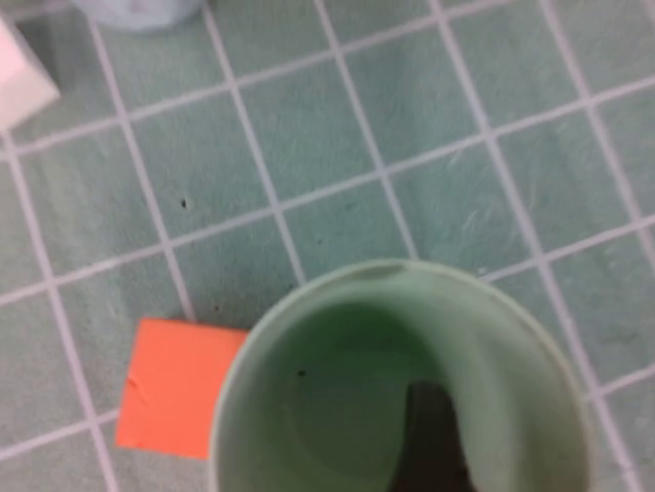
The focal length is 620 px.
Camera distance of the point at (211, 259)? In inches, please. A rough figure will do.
~9 inches
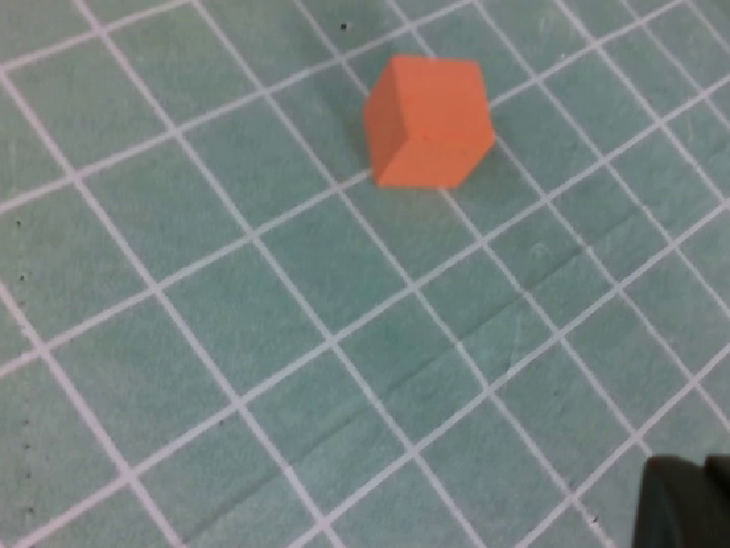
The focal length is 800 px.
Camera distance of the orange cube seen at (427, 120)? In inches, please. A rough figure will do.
~11 inches
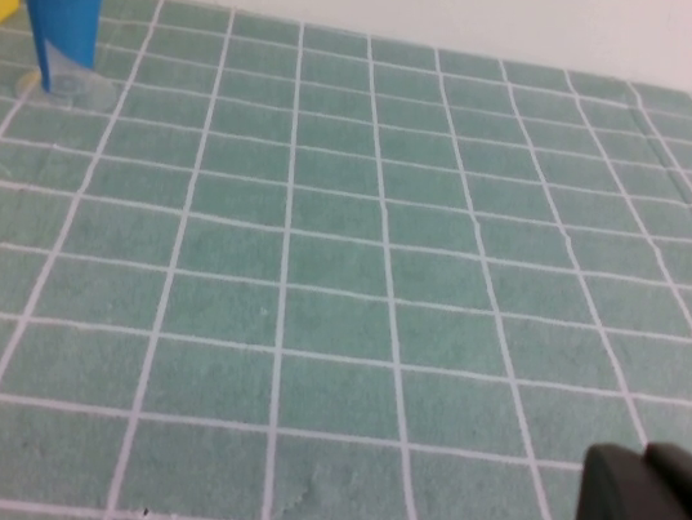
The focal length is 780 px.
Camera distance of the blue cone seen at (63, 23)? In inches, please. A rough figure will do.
~16 inches
